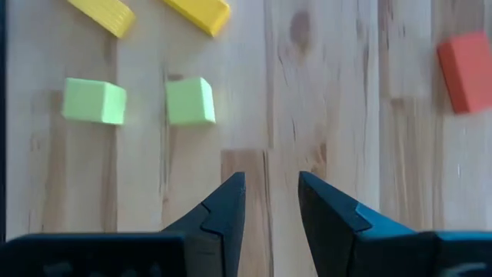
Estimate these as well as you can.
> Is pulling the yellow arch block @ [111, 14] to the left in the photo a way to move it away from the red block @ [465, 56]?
yes
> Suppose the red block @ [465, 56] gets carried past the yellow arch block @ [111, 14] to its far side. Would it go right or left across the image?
left
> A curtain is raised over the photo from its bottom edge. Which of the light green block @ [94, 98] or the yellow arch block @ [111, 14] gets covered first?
the light green block
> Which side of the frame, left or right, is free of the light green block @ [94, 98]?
right
